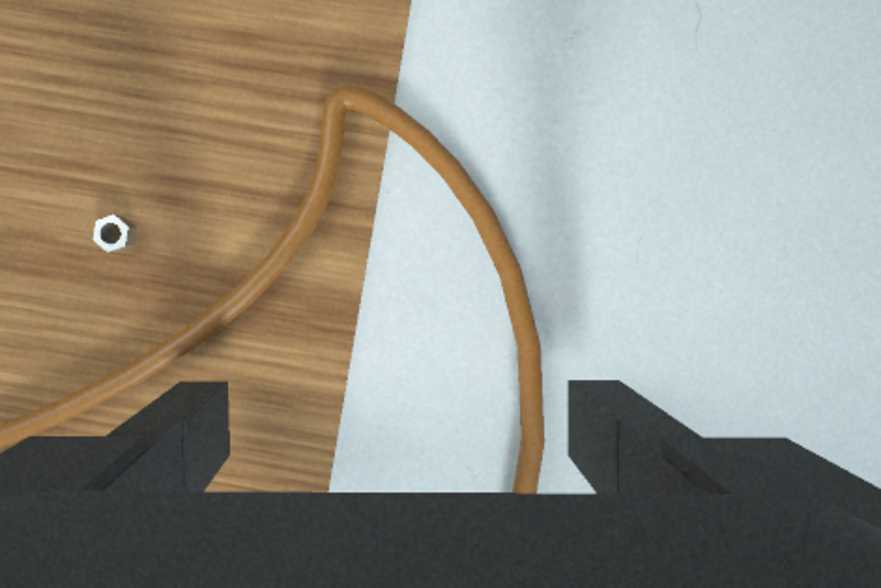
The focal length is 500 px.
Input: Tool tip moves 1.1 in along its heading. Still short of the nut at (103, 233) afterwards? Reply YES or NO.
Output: NO
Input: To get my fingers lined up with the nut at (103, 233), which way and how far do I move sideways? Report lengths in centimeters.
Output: Estimate: 8.6 cm left.
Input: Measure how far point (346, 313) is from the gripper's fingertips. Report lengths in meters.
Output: approx 0.033 m
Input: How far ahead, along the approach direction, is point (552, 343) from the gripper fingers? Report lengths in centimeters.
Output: I'd say 1.6 cm.
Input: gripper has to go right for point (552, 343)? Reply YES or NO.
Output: YES
